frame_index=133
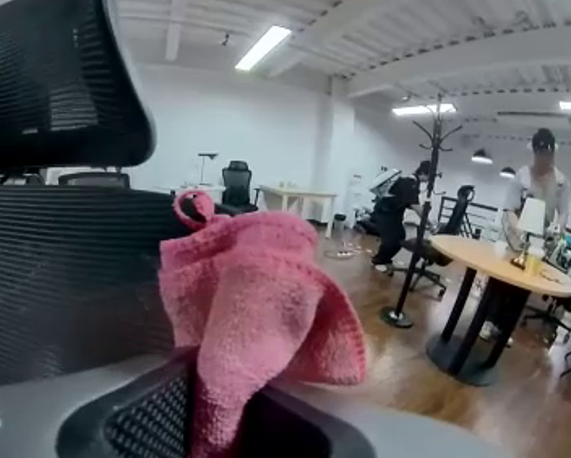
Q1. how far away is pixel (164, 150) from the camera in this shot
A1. Pixel (164, 150) sits about 3.14 m away.

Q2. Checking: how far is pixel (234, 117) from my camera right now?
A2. Close to 3.55 m.

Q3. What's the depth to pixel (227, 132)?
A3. Its depth is about 3.56 m.

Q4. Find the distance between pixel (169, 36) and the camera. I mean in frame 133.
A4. About 2.27 m from the camera.

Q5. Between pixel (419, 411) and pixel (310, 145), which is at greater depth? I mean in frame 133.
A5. Pixel (310, 145).

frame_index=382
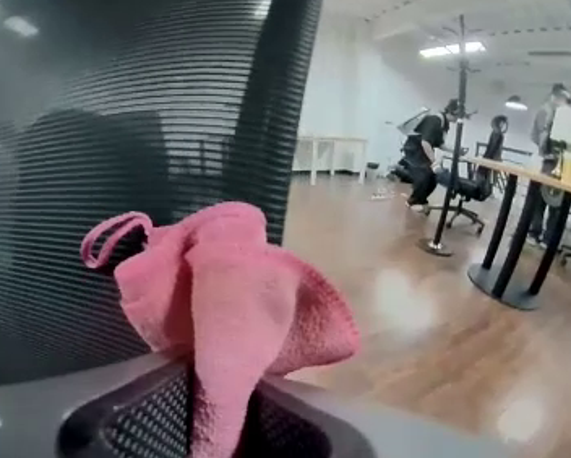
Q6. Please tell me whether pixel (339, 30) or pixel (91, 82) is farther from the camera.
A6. Probably pixel (339, 30).

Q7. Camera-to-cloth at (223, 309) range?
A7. The depth is 0.09 m.

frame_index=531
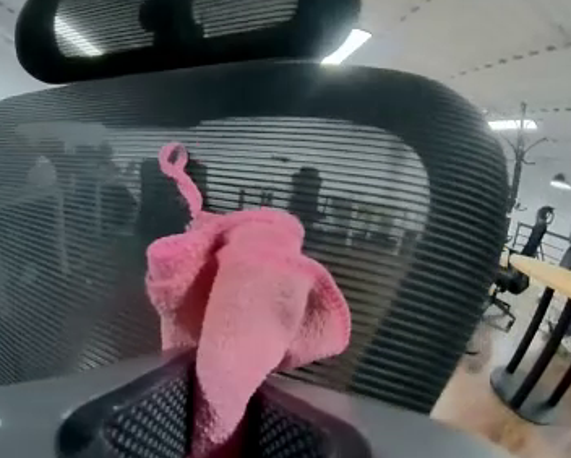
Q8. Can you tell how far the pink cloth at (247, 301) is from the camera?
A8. Looks like 0.08 m.

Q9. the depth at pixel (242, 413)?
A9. It's about 0.08 m away.

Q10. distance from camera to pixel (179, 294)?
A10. Approximately 0.10 m.

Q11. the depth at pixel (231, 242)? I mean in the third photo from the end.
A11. Pixel (231, 242) sits about 0.11 m away.

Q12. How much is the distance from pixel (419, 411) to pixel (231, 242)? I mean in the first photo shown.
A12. Roughly 1.53 m.

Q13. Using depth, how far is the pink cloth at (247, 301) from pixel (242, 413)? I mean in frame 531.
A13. roughly 0.04 m

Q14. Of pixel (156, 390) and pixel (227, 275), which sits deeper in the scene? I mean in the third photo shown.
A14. Looks like pixel (227, 275).

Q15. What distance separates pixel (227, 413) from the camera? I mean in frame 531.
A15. Roughly 0.07 m.

